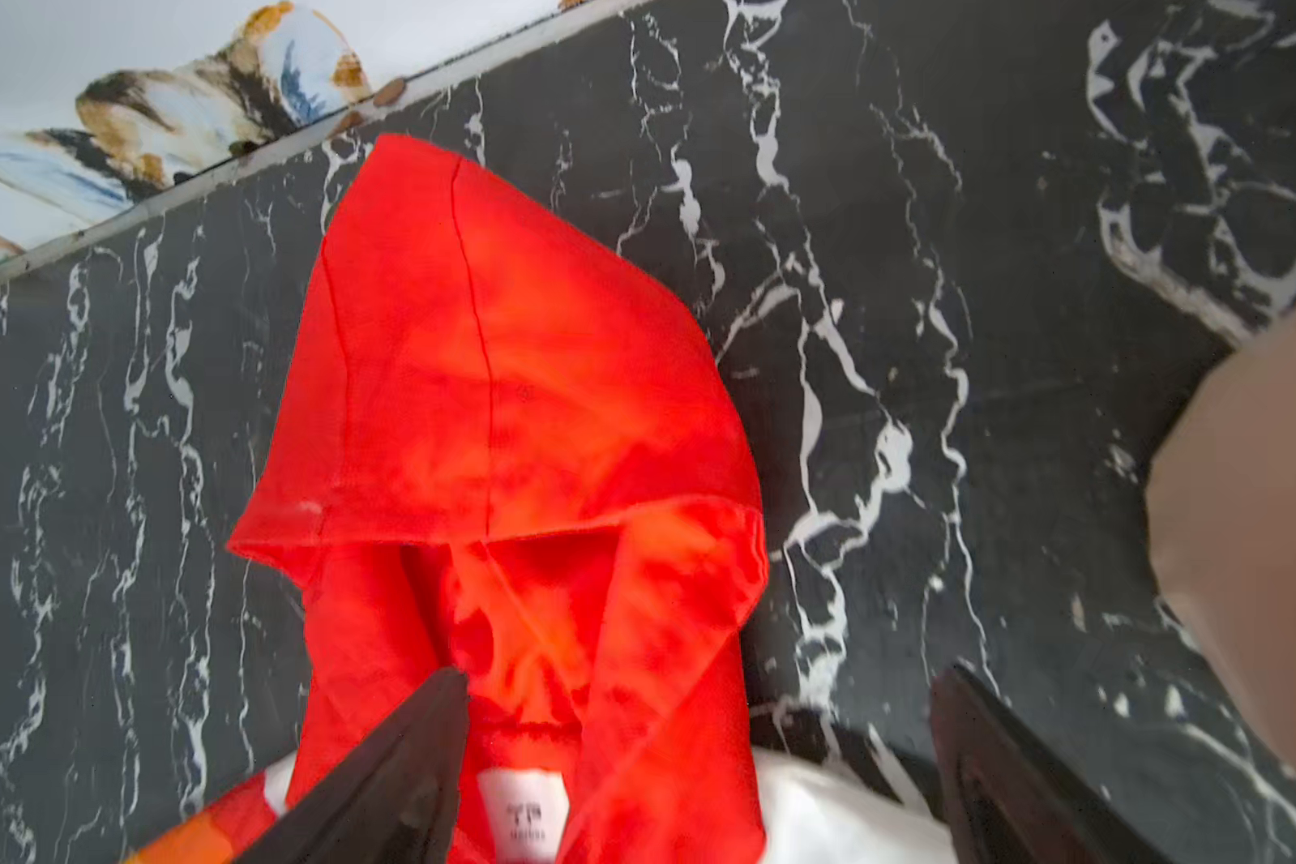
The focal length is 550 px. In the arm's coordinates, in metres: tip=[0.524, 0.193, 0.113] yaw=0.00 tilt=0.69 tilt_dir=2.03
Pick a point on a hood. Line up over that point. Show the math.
Hood: at (504, 511)
Where the gripper would land: (801, 585)
Gap right in the image ≈ -0.090 m
Gap up in the image ≈ 0.023 m
Image right, in the arm's axes = (cos(yaw), sin(yaw)) = (cos(0.00), sin(0.00)) = (1.000, 0.000)
Image up, in the arm's axes = (-sin(yaw), cos(yaw)) = (0.000, 1.000)
Move = gap right · image right + gap up · image up = -0.090 · (1.000, 0.000) + 0.023 · (0.000, 1.000) = (-0.090, 0.023) m
Goal = tip + move = (0.524, 0.193) + (-0.090, 0.023) = (0.434, 0.216) m
Length of the move = √((-0.090)² + 0.023²) = 0.093 m
Already lined up (within 0.02 m)? 0.093 ≥ 0.02, so no
